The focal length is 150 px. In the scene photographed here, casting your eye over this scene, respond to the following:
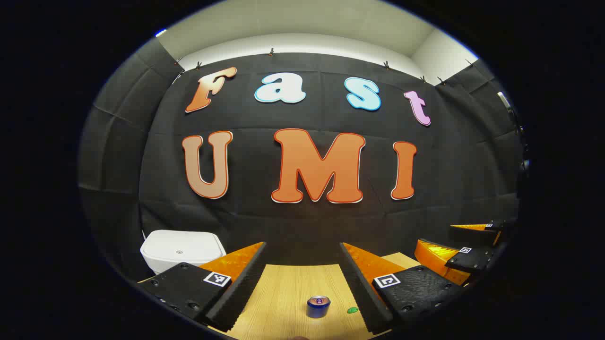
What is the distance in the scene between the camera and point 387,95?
594mm

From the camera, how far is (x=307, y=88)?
593 mm

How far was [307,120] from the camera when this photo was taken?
0.58m

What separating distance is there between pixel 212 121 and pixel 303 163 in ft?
1.57

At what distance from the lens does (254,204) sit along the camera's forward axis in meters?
0.56

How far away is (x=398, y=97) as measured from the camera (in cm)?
59.5

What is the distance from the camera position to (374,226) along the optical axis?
0.57m

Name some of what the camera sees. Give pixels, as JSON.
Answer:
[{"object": "counter", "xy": [283, 293]}]

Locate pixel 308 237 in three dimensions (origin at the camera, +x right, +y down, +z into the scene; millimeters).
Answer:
(29, 308, 581)

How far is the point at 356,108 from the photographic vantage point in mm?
592

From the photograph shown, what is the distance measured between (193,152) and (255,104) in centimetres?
37.8

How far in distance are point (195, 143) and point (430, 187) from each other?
3.918 feet

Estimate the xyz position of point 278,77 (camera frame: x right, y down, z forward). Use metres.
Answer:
(-0.112, -0.529, 0.602)

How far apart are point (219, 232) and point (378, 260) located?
690 millimetres

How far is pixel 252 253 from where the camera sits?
116 millimetres
